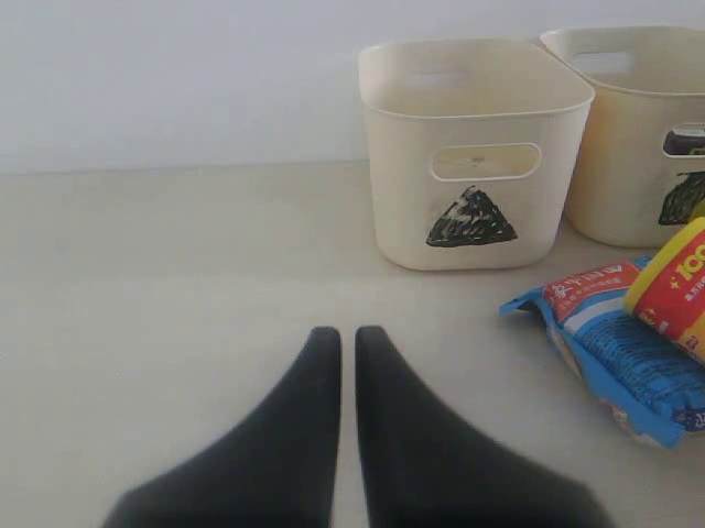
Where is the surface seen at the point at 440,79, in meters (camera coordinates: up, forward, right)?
(0.178, 0.608, 0.100)

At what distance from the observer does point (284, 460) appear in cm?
6.5

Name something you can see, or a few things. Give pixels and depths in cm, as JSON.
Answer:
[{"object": "blue packet", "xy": [628, 351], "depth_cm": 30.8}, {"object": "triangle bin", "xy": [474, 143], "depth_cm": 38.3}, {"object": "square bin", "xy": [640, 132], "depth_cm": 41.3}]

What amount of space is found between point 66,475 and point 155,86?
44.8 centimetres

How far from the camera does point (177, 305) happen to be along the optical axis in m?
0.439

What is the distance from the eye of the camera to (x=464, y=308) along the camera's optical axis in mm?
425

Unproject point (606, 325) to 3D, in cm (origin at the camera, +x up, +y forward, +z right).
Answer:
(-5.1, 32.7, 15.3)

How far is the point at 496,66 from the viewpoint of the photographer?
0.581m

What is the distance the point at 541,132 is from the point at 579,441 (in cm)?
20.2

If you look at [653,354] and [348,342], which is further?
[653,354]

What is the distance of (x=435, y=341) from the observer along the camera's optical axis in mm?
394

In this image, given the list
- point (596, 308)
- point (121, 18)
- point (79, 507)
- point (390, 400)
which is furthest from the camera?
point (121, 18)

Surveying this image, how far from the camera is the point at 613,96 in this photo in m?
0.416

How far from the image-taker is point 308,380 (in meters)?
0.090

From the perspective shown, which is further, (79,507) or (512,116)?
(512,116)

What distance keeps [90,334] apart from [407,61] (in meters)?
0.412

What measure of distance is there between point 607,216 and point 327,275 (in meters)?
0.243

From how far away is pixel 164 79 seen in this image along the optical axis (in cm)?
62.3
